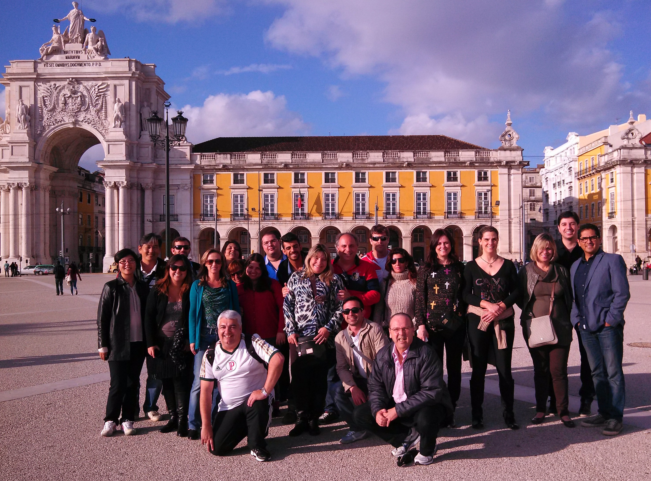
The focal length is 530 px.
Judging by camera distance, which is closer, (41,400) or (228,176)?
(41,400)

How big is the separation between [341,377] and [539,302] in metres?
2.04

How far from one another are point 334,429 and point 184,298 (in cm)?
191

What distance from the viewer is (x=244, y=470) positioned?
163 inches

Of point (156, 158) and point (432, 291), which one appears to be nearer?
point (432, 291)

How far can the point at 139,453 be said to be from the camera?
4488mm

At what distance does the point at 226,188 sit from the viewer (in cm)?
4850

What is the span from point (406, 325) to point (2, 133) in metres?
55.6

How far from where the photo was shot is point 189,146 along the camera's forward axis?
159 feet

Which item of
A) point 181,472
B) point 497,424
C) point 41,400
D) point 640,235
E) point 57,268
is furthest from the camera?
point 640,235

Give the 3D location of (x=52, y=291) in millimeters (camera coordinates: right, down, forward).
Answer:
(-12464, 2352, 24438)

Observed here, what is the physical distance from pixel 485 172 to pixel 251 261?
149 feet

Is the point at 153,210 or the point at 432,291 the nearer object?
the point at 432,291

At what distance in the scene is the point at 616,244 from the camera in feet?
160

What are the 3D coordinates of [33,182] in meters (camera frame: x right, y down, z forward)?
(-26.25, -5.20, 48.09)

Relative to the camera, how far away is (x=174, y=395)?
5176 millimetres

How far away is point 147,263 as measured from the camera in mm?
5832

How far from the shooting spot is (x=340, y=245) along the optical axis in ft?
18.1

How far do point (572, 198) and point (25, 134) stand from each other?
2212 inches

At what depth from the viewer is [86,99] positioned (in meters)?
48.5

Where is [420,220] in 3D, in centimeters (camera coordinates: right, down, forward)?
(850, -175, 4756)

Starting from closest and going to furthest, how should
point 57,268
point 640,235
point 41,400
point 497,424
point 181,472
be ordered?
point 181,472 → point 497,424 → point 41,400 → point 57,268 → point 640,235

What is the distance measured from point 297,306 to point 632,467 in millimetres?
2963
